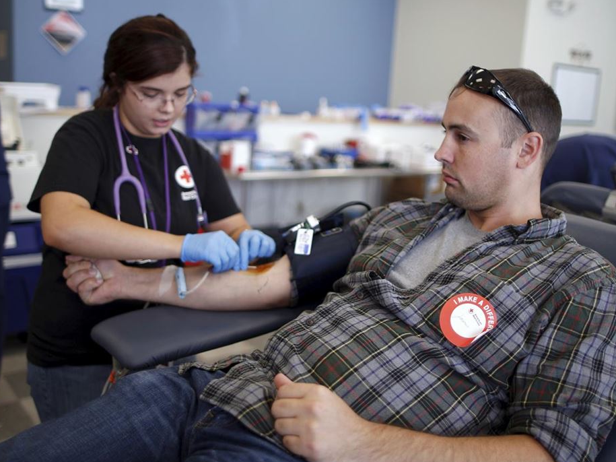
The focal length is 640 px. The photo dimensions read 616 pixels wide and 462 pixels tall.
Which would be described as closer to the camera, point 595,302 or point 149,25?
point 595,302

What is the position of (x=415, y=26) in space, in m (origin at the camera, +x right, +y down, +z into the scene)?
(1.03, -1.98, 6.32)

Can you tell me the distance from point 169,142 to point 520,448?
1.00 m

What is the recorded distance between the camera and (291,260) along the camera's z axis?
143cm

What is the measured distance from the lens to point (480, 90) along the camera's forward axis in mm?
1242

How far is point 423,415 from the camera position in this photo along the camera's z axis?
1.03 metres

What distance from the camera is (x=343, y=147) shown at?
4.47 meters

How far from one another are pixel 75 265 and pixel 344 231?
605 mm

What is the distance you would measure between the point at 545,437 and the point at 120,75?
107cm

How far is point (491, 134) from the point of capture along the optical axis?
4.07 feet

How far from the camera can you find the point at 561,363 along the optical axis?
1.02m

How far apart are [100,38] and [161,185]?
331 cm

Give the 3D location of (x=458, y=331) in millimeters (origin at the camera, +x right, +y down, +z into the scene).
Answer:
(255, 170, 1089)

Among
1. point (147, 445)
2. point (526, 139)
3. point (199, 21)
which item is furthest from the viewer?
point (199, 21)

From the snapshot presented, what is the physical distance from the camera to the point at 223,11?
4.94 metres

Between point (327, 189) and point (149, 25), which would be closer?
point (149, 25)

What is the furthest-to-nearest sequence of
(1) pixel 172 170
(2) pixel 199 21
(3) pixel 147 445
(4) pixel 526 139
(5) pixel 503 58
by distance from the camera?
(5) pixel 503 58, (2) pixel 199 21, (1) pixel 172 170, (4) pixel 526 139, (3) pixel 147 445

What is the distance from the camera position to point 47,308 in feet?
4.41

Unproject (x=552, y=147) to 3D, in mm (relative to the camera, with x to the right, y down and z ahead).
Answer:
(484, -164, 1299)

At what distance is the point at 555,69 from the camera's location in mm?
6137

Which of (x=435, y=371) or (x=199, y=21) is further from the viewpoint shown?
(x=199, y=21)

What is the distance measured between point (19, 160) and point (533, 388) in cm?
243

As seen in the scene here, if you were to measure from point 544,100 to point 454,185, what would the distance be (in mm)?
232
